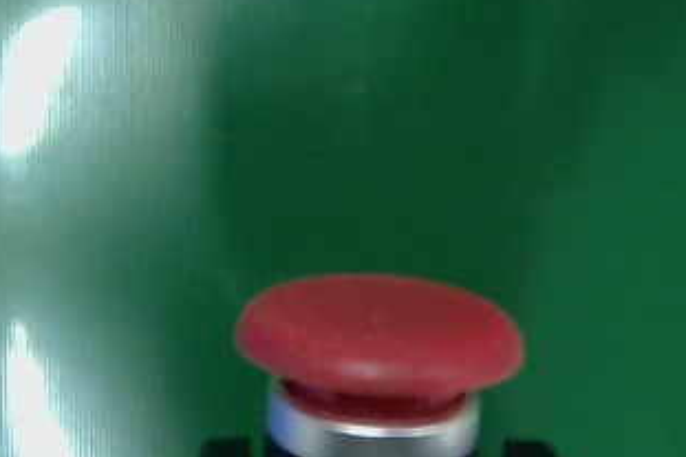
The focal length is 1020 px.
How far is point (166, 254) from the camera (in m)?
0.22
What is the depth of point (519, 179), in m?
0.22
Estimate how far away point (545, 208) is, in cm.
22.3
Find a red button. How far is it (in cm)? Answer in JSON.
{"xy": [422, 343], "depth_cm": 14.9}
